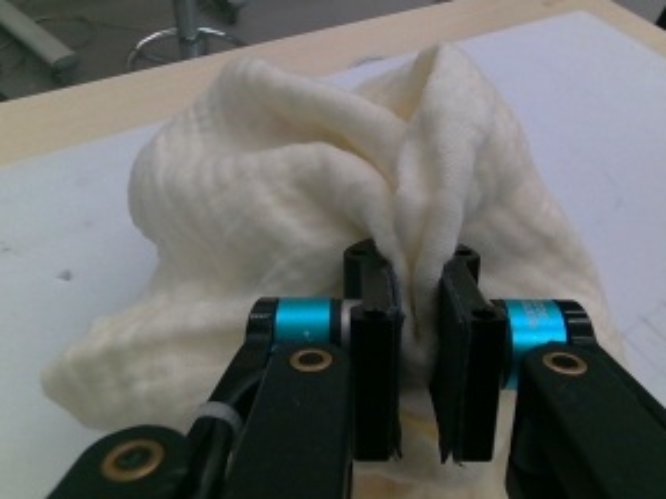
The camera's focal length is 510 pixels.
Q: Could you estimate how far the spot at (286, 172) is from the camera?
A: 11.5cm.
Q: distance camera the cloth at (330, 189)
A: 10.9cm.
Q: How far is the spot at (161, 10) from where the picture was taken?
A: 163.8cm.
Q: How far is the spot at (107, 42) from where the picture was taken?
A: 148.9cm.
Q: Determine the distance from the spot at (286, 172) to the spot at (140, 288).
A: 16.1cm.
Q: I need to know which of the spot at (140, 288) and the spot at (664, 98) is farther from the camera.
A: The spot at (664, 98).
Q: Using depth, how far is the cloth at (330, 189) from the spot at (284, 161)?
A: 1.5cm.
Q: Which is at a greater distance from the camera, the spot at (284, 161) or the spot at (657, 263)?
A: The spot at (657, 263).
